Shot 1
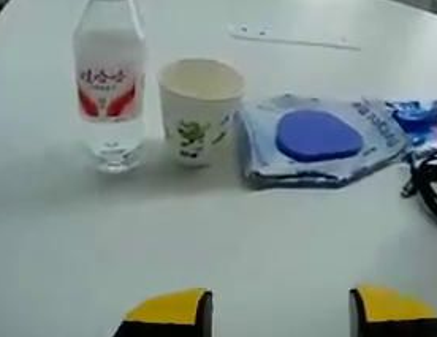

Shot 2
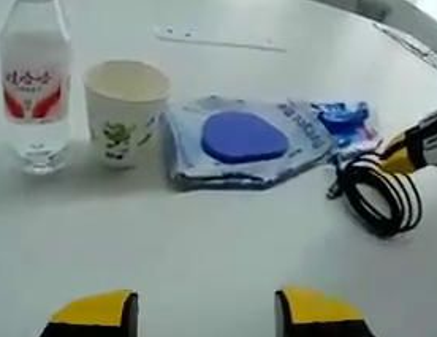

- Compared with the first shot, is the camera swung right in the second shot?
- Yes.
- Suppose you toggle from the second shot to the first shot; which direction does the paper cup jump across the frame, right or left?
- Right.
